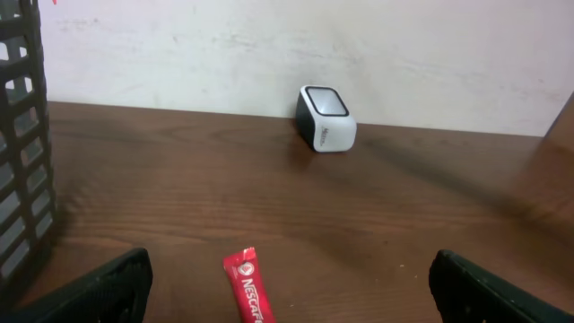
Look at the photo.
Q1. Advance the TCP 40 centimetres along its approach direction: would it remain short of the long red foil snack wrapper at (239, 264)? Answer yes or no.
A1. no

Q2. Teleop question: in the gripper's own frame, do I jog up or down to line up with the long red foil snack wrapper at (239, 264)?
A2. For pointing at the long red foil snack wrapper at (239, 264), the required vertical shift in the tool frame is down.

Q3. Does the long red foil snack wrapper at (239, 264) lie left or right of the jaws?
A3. In the photo, the long red foil snack wrapper at (239, 264) is found to the left of the gripper.

